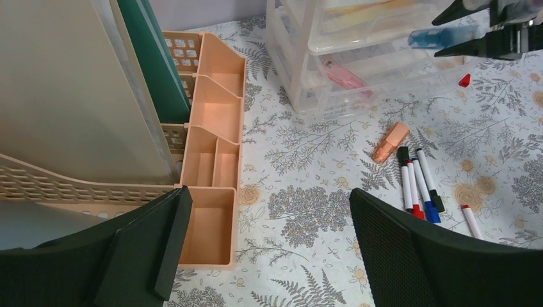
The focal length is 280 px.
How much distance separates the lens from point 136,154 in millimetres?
288

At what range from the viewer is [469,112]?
0.486 meters

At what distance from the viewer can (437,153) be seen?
0.447 metres

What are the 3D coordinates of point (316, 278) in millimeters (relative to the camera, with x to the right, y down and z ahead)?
(56, 159, 358)

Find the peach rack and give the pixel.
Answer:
(211, 128)

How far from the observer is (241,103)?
1.382 ft

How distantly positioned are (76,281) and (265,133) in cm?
38.8

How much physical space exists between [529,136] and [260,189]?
47.5 centimetres

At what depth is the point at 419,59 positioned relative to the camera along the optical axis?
0.434 metres

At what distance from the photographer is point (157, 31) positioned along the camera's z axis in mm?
250

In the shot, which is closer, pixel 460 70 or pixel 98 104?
pixel 98 104

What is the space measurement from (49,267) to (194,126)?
0.294 metres

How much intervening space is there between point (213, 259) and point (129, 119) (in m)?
0.208

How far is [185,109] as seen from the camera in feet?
1.141

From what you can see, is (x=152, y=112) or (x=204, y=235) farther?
(x=204, y=235)

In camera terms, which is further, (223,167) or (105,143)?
(223,167)

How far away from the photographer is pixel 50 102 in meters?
0.228

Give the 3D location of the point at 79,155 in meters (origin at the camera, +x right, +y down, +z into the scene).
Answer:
(-0.202, -0.001, 0.286)
